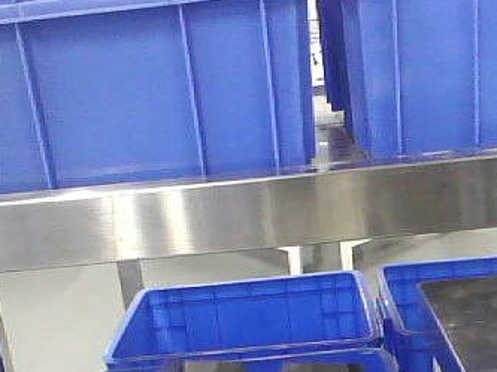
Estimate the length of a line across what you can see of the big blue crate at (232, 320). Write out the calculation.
True size ≈ 44.7 cm
Opposite edges: (118, 331), (374, 307)
Size in pixels = √((374 - 118)² + (331 - 307)²) = 257 px
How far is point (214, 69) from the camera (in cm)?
61.9
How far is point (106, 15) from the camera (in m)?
0.611
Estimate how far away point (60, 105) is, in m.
0.635
